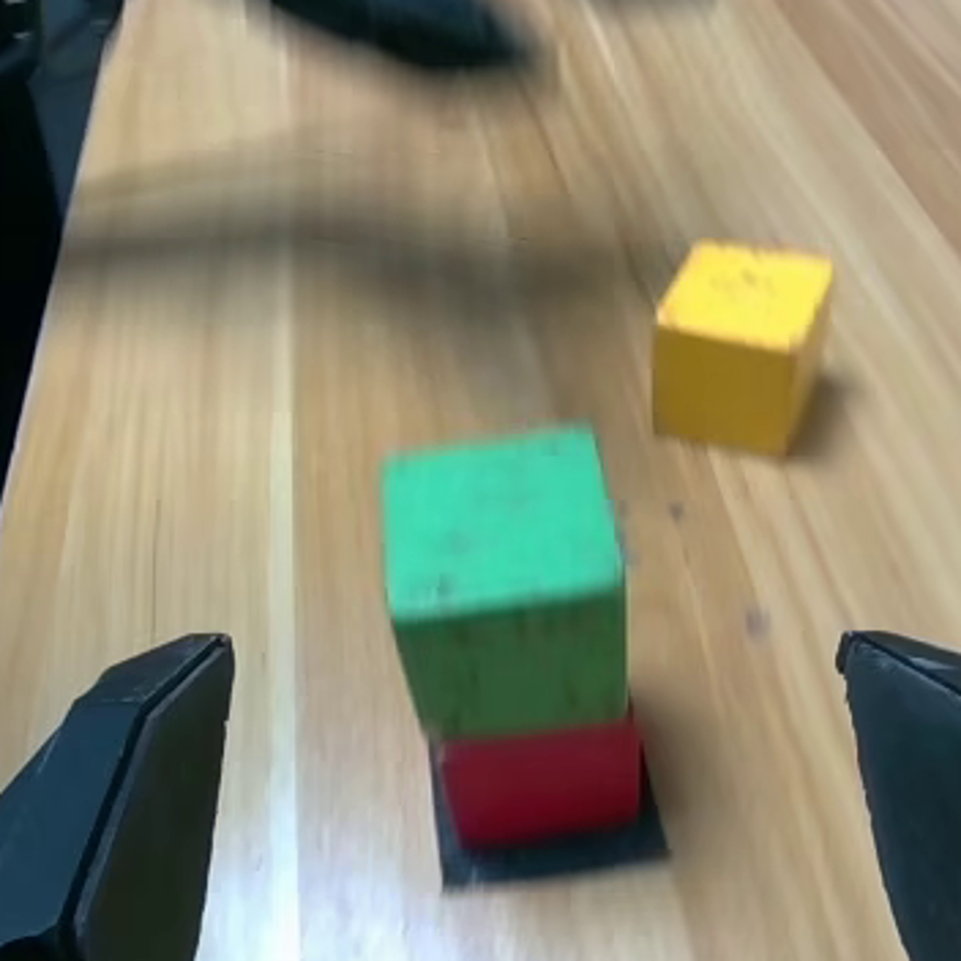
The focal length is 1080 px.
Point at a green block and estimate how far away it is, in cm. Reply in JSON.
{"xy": [503, 550], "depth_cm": 18.0}
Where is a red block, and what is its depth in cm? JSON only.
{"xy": [552, 782], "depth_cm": 21.6}
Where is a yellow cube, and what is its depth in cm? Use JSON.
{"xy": [741, 331], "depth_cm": 27.3}
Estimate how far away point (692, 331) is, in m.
0.28
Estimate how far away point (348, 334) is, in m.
0.36
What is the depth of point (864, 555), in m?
0.27
